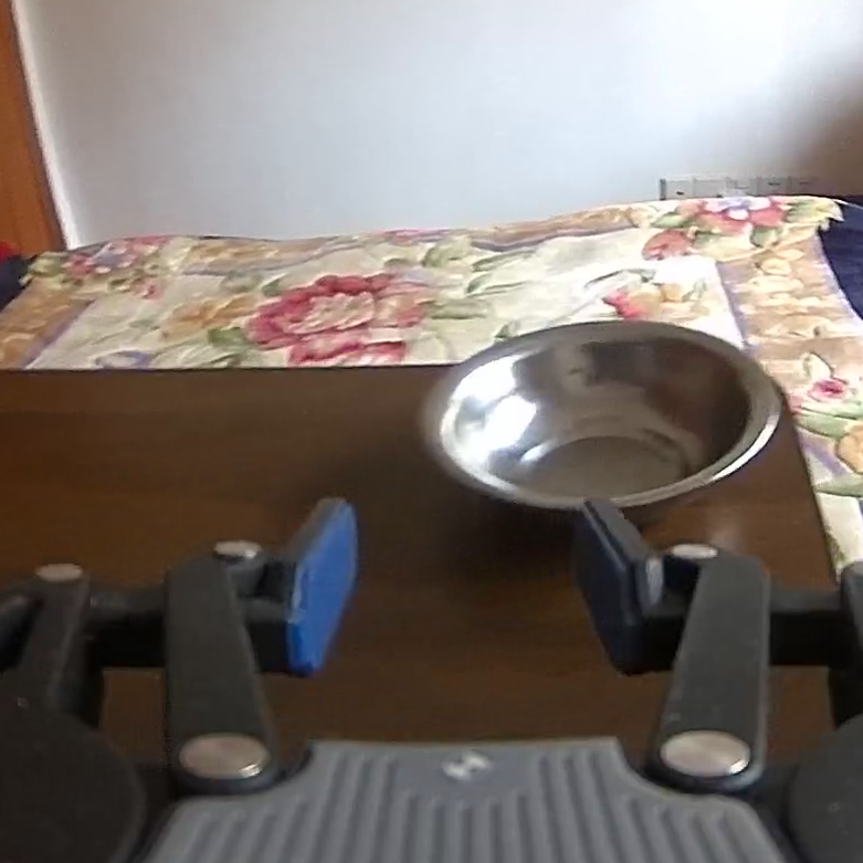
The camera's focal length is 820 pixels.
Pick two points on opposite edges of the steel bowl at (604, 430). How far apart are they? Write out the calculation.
Real size ≈ 12.7 cm
Edges: (422, 428), (781, 402)
Size in the image = sqrt((781 - 422)^2 + (428 - 402)^2) = 360 px
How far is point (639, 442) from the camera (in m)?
0.316
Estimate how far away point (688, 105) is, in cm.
188.5
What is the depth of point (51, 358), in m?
1.029
